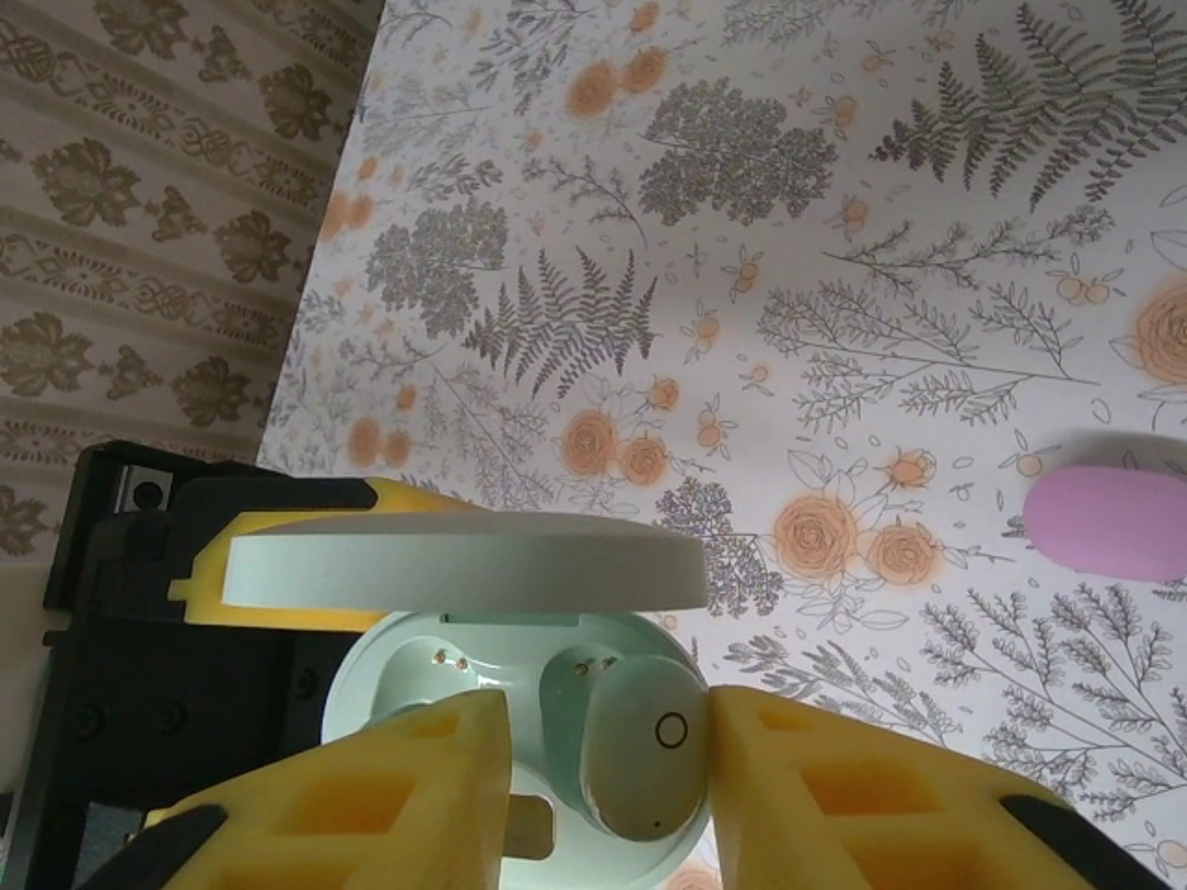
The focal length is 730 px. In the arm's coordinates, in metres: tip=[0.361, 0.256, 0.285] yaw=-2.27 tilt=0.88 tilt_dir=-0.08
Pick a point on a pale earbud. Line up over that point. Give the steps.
Pale earbud: at (640, 746)
Spot straight below the gripper: (608, 720)
Offset right in the picture ≈ 0.006 m
Offset up in the picture ≈ -0.003 m
Picture right, in the arm's axes = (cos(yaw), sin(yaw)) = (cos(-2.27), sin(-2.27)) = (-0.644, -0.765)
Picture up, in the arm's axes = (-sin(yaw), cos(yaw)) = (0.765, -0.644)
Move = offset right × picture right + offset up × picture up = 0.006 × (-0.644, -0.765) + (-0.003) × (0.765, -0.644) = (-0.006, -0.003) m
Goal = tip + move = (0.361, 0.256) + (-0.006, -0.003) = (0.355, 0.253) m
Length of the move = √((-0.006)² + (-0.003)²) = 0.007 m
Lined up before the move (within 0.02 m)? 0.007 < 0.02, so yes
